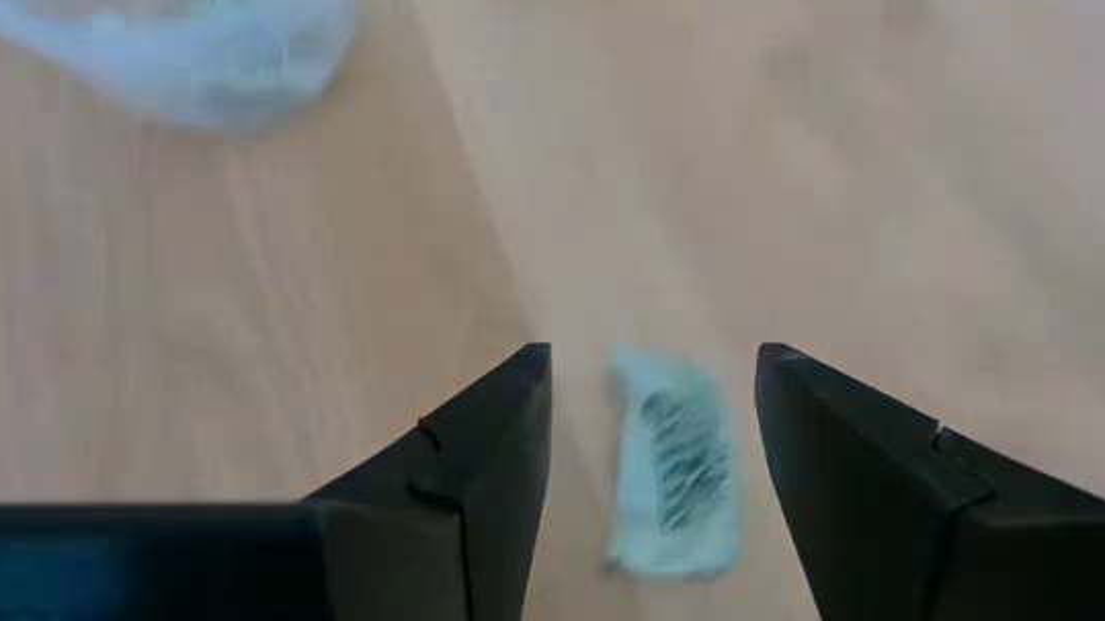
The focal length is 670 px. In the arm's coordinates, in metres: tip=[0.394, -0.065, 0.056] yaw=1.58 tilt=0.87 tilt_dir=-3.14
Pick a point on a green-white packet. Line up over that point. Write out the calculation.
Green-white packet: at (671, 468)
Where the gripper would land: (628, 457)
Gap right in the image ≈ 0.010 m
Gap up in the image ≈ -0.003 m
Image right, in the arm's axes = (cos(yaw), sin(yaw)) = (cos(1.58), sin(1.58)) = (-0.009, 1.000)
Image up, in the arm's axes = (-sin(yaw), cos(yaw)) = (-1.000, -0.009)
Move = gap right × image right + gap up × image up = 0.010 × (-0.009, 1.000) + (-0.003) × (-1.000, -0.009) = (0.003, 0.010) m
Goal = tip + move = (0.394, -0.065) + (0.003, 0.010) = (0.397, -0.055) m
Length of the move = √(0.003² + 0.010²) = 0.010 m
Lined up before moving (within 0.02 m)? 0.010 < 0.02, so yes
